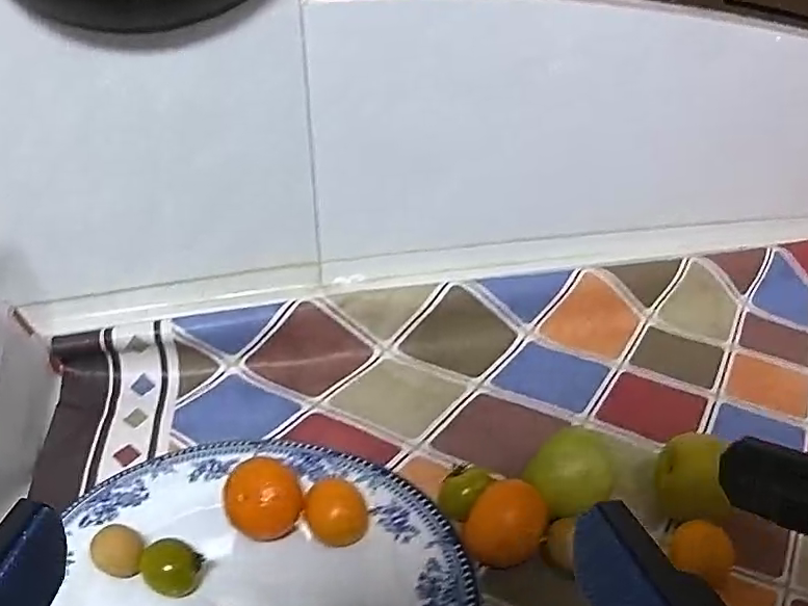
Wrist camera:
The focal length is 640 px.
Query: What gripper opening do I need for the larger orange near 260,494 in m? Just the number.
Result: 0.039
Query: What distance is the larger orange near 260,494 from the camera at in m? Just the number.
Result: 0.300
